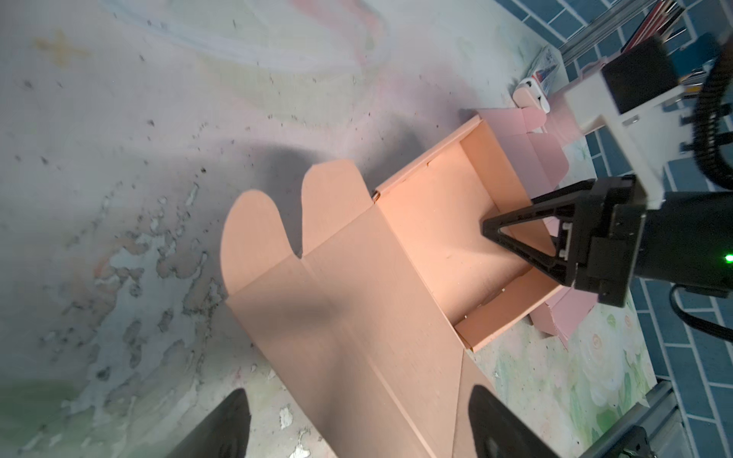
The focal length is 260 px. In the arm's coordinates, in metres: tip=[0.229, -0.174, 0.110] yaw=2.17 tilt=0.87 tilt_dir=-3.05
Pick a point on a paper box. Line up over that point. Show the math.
Paper box: pixel (375, 272)
Where the gripper would land: (278, 365)
Gap right in the picture ≈ 0.041 m
Gap up in the picture ≈ 0.054 m
Picture right, in the arm's axes = (cos(yaw), sin(yaw)) = (cos(2.17), sin(2.17)) = (-0.564, 0.826)
Picture up, in the arm's axes = (-sin(yaw), cos(yaw)) = (-0.826, -0.564)
Move = gap right · picture right + gap up · picture up = 0.041 · (-0.564, 0.826) + 0.054 · (-0.826, -0.564) = (-0.068, 0.003) m
Goal = tip + move = (0.229, -0.174) + (-0.068, 0.003) = (0.161, -0.171) m
Length of the move = √((-0.068)² + 0.003²) = 0.068 m
Lined up already (within 0.02 m)? 0.068 ≥ 0.02, so no
